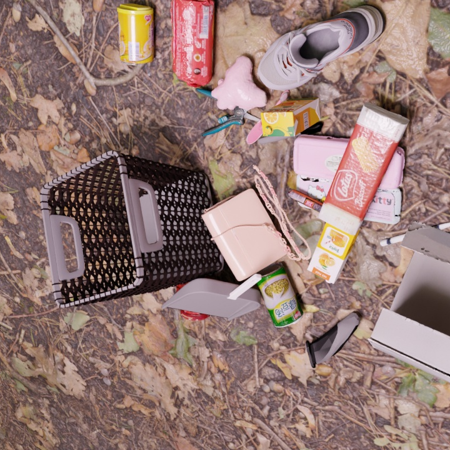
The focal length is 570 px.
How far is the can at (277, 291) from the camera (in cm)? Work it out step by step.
Edge pixels: (272, 266), (296, 321)
Physical size across the line of sight ~ 12.5 cm
Size in the image = sqrt((296 - 272)**2 + (321 - 266)**2) = 60 px
Distance = focal length * physical size / size in the image = 570 * 12.5 / 60 = 118.8 cm
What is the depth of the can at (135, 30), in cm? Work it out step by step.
Edge pixels: (135, 3), (135, 63)
Physical size across the line of sight ~ 11.6 cm
Size in the image = 63 - 3 = 60 px
Distance = focal length * physical size / size in the image = 570 * 11.6 / 60 = 110.2 cm
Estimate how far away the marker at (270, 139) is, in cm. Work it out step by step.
Edge pixels: (258, 143), (323, 125)
Physical size across the line of sight ~ 12.4 cm
Size in the image = sqrt((323 - 258)**2 + (143 - 125)**2) = 67 px
Distance = focal length * physical size / size in the image = 570 * 12.4 / 67 = 105.5 cm
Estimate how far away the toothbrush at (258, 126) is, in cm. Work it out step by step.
Edge pixels: (285, 91), (248, 144)
Physical size across the line of sight ~ 12.2 cm
Size in the image = sqrt((285 - 248)**2 + (144 - 91)**2) = 65 px
Distance = focal length * physical size / size in the image = 570 * 12.2 / 65 = 107.0 cm
